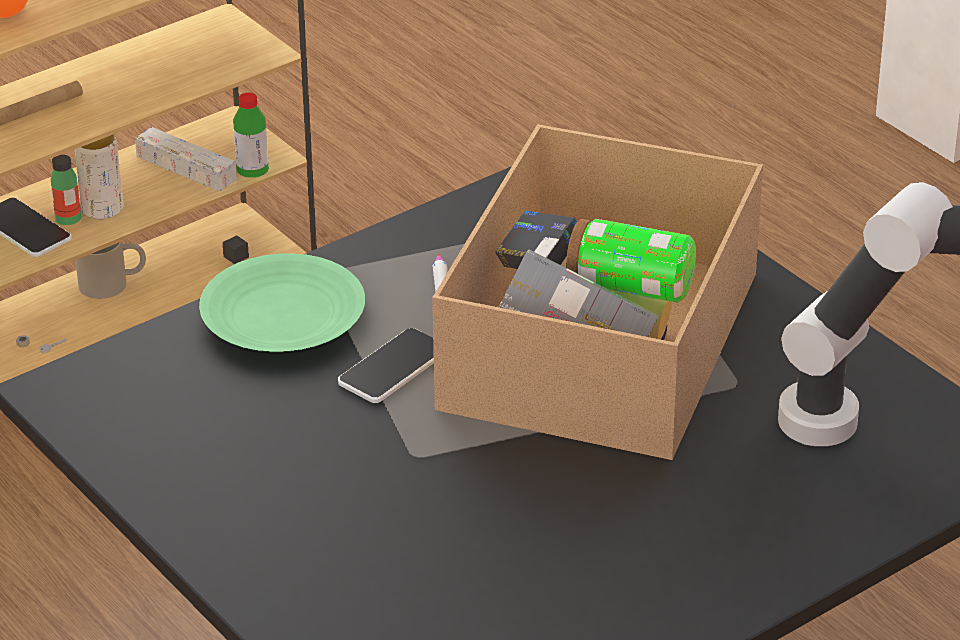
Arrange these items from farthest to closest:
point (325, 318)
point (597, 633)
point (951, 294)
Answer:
point (951, 294) > point (325, 318) > point (597, 633)

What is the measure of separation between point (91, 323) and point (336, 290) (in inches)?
43.45

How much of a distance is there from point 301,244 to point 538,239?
140.8cm

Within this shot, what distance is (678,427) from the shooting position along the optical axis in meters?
3.187

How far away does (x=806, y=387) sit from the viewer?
3187mm

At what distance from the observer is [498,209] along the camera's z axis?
131.84 inches

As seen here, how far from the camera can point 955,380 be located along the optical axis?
432.7 centimetres

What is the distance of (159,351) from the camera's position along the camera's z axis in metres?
3.370

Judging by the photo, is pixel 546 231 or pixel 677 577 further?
pixel 546 231

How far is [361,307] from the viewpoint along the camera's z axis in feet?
11.166

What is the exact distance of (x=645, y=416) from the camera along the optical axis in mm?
3164

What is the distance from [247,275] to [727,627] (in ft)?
2.846

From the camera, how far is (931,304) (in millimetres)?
4493

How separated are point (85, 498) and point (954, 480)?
1.503 metres

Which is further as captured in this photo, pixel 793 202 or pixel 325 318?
pixel 793 202

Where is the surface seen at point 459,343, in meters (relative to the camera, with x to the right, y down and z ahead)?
(-0.024, 0.028, 3.195)

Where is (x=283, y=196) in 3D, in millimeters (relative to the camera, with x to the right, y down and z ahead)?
(-349, -219, 4766)
